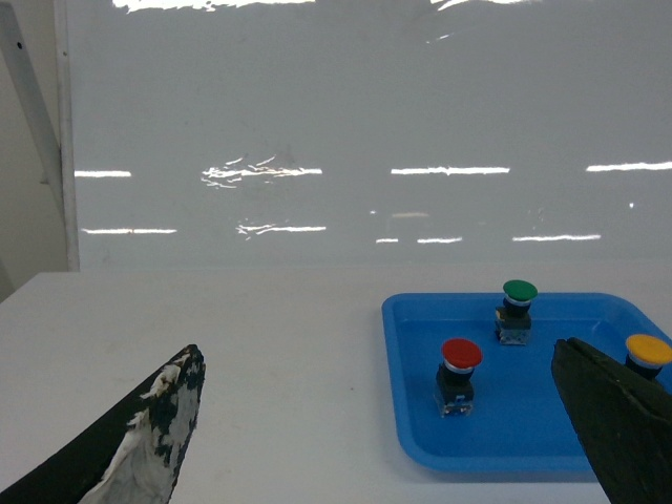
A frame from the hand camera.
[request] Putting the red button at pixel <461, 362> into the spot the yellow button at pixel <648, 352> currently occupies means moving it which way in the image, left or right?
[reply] Right
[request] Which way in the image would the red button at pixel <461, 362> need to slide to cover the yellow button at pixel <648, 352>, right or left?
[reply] Right
